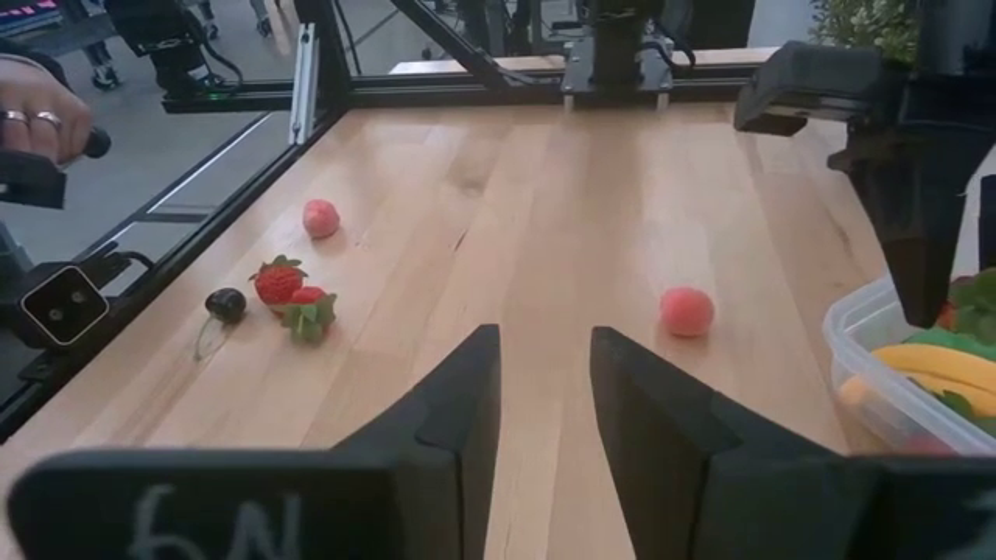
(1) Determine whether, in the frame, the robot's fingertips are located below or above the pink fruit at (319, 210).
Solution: below
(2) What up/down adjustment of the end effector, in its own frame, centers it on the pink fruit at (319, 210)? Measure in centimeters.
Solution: 4.2 centimeters down
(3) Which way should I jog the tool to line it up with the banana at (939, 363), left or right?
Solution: right
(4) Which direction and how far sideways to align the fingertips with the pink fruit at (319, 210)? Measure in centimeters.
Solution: 16.4 centimeters left
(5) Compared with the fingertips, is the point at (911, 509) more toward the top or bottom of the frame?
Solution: bottom
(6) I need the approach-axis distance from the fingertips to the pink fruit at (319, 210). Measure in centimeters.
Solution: approximately 33.3 centimeters
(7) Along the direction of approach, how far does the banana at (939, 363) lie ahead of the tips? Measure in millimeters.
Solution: approximately 113 millimeters
